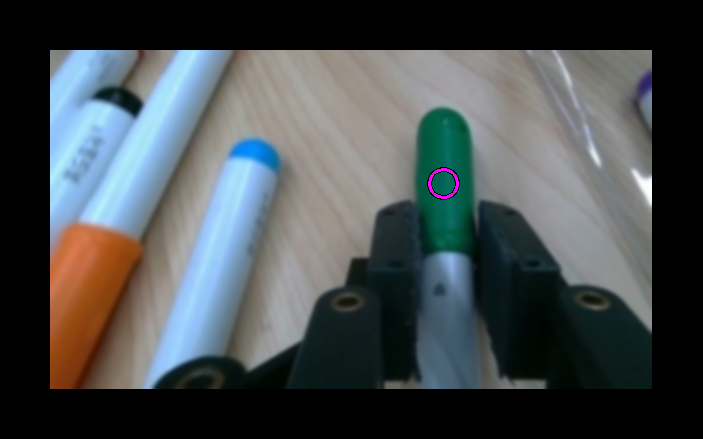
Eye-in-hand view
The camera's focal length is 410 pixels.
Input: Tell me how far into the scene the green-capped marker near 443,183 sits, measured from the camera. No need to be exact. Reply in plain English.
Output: That's 0.09 metres.
